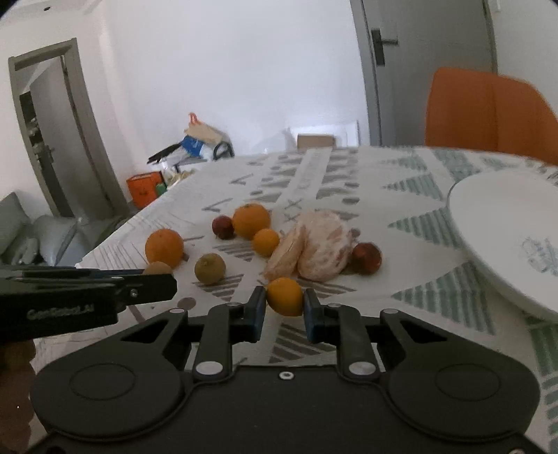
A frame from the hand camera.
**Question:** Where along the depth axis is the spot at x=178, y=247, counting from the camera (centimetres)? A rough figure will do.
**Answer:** Approx. 25 cm

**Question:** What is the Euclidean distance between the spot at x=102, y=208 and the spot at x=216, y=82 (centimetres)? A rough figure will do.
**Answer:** Approx. 194 cm

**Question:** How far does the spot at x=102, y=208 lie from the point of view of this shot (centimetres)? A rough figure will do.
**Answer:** Approx. 240 cm

